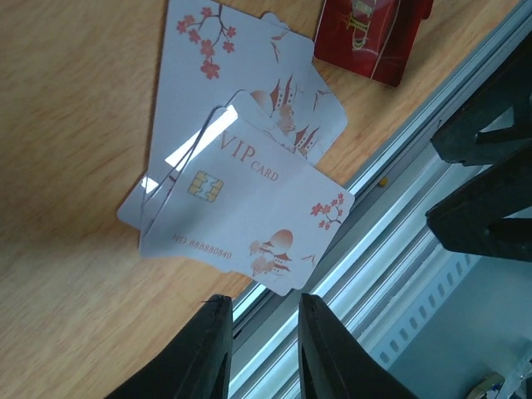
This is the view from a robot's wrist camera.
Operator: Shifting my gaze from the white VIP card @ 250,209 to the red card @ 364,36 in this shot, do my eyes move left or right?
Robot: Right
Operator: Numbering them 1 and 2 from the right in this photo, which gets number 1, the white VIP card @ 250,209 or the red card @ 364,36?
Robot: The red card
